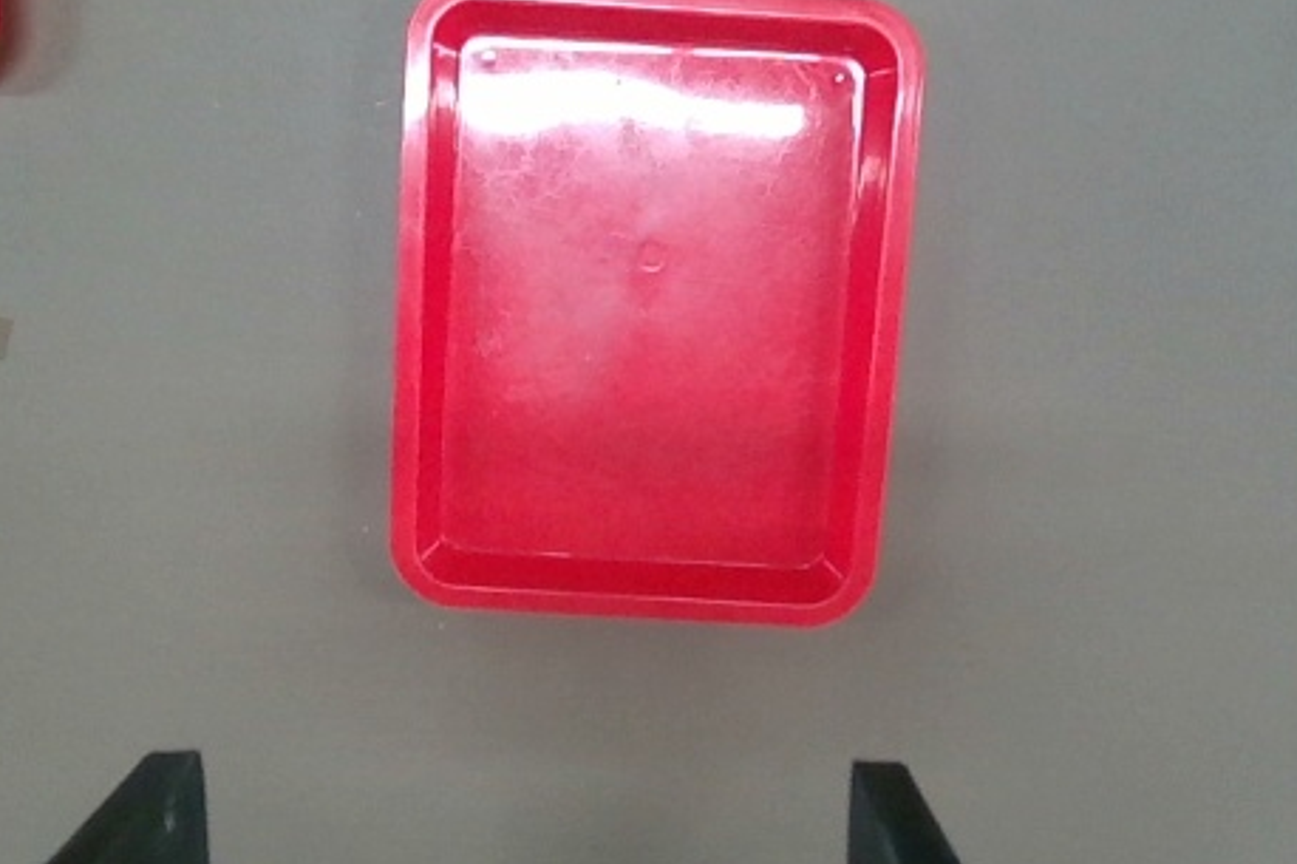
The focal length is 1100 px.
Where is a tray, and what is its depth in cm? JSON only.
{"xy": [661, 307], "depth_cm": 60.4}
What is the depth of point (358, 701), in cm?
64.2
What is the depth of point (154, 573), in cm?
63.1
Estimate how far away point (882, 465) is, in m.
0.575
